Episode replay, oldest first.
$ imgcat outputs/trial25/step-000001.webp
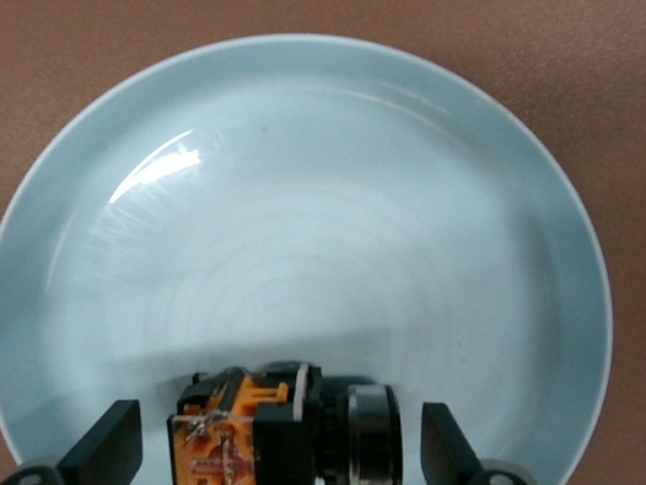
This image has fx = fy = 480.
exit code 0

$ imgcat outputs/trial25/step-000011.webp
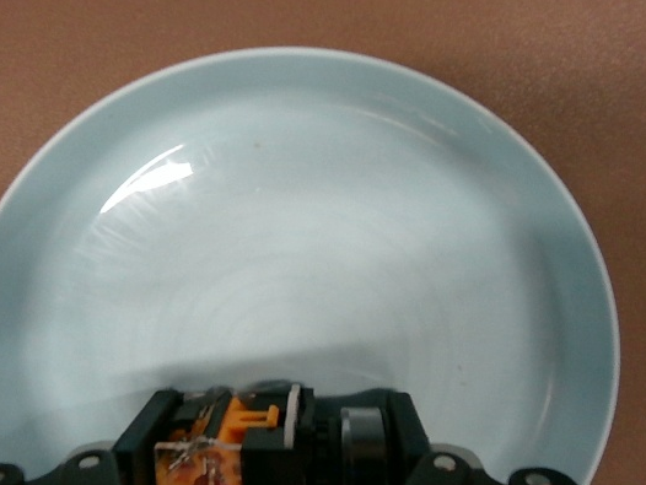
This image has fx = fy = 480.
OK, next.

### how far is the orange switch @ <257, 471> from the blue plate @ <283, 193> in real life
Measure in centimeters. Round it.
The distance from the blue plate @ <283, 193> to the orange switch @ <257, 471> is 8 centimeters.

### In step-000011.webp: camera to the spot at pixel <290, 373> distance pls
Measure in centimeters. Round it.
The picture puts the spot at pixel <290, 373> at a depth of 15 centimeters.

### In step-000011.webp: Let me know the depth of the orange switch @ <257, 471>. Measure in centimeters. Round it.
From the lens, the orange switch @ <257, 471> is about 12 centimeters away.

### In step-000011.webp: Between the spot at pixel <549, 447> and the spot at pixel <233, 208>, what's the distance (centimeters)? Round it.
Measured point to point, the spot at pixel <549, 447> and the spot at pixel <233, 208> are 12 centimeters apart.

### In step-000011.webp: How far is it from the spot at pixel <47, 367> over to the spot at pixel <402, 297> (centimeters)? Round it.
In the real scene, the spot at pixel <47, 367> and the spot at pixel <402, 297> are separated by 11 centimeters, point to point.

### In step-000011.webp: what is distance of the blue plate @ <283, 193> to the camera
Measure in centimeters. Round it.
The distance between the lens and the blue plate @ <283, 193> is 14 centimeters.

